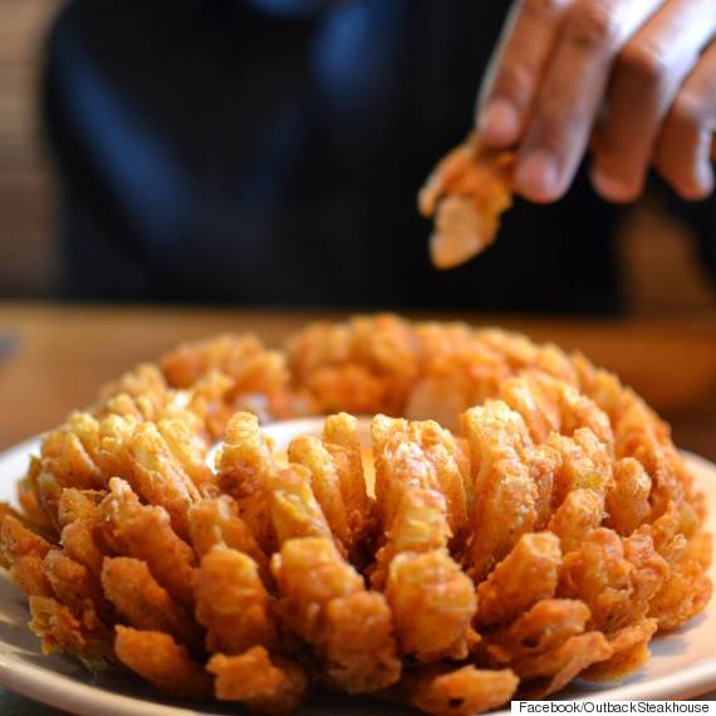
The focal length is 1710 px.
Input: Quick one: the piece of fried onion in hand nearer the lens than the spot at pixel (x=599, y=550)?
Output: no
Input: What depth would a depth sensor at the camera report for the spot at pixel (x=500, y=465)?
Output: 39.7 cm
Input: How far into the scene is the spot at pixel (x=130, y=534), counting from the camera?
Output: 39.0 cm
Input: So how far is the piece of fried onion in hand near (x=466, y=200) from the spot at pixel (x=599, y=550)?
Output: 16.1 cm
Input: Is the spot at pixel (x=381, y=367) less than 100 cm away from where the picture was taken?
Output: yes
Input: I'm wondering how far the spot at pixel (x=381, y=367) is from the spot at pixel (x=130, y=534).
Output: 14.7 cm
